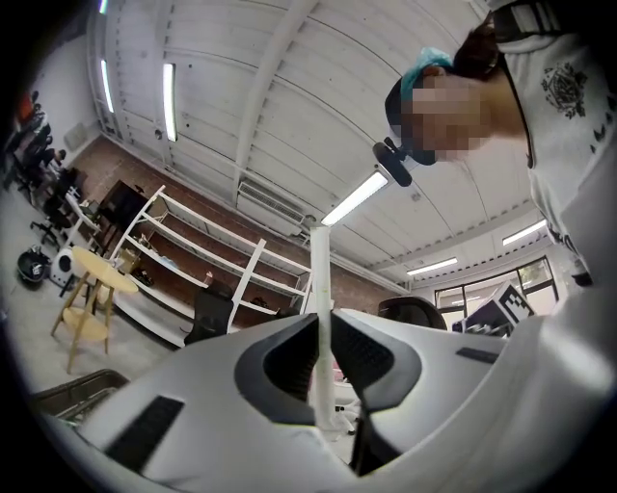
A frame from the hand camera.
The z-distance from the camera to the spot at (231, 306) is 1.38 meters.
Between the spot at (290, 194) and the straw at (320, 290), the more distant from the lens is the spot at (290, 194).
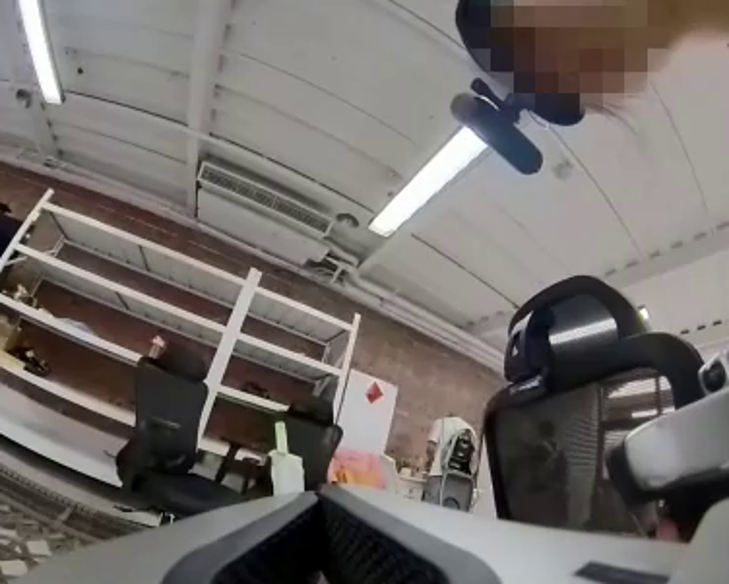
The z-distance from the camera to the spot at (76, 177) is 1.97 meters.
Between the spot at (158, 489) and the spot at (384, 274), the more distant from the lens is the spot at (384, 274).
